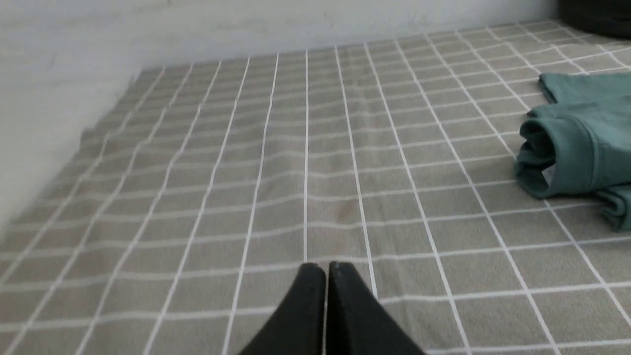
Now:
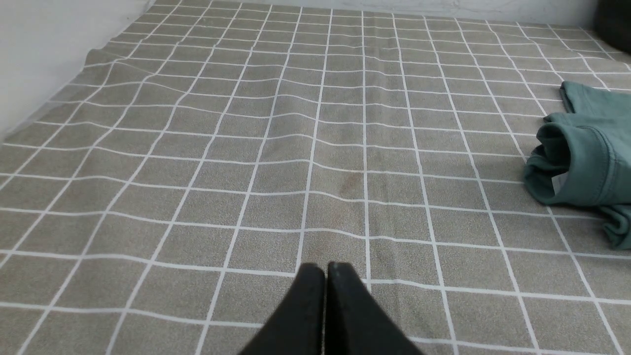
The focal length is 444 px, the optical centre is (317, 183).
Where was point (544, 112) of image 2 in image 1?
[527, 107]
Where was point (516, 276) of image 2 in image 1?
[522, 274]
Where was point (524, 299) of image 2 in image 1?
[534, 295]
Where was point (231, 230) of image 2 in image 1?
[236, 273]
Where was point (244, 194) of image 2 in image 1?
[245, 237]
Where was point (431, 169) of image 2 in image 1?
[423, 183]
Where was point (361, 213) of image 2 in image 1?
[360, 237]
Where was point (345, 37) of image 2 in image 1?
[322, 73]
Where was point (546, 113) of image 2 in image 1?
[529, 107]
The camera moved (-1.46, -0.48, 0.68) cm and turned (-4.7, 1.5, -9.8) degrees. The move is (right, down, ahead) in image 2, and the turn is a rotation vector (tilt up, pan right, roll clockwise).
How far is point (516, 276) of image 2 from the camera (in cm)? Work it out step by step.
In image 1: (522, 274)
Lens distortion: small
With the camera's turn undone = (522, 274) rotated by (4.7, -1.5, 9.8) degrees = (490, 267)
Shift in x = 490 − 516 = -26 px
Pixels from centre = 490 − 317 = 173 px
Depth = (focal length × move right − pixels from centre × move ahead) / shift = (444 × (-1.46) − 173 × 0.68) / (-26) = (-648.24 − 117.64) / (-26) = -765.88 / (-26) = 29.5 cm
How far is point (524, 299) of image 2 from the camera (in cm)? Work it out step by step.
In image 1: (534, 295)
Lens distortion: small
With the camera's turn undone = (534, 295) rotated by (4.7, -1.5, 9.8) degrees = (497, 289)
Shift in x = 497 − 524 = -27 px
Pixels from centre = 497 − 317 = 180 px
Depth = (focal length × move right − pixels from centre × move ahead) / shift = (444 × (-1.46) − 180 × 0.68) / (-27) = (-648.24 − 122.4) / (-27) = -770.64 / (-27) = 28.5 cm
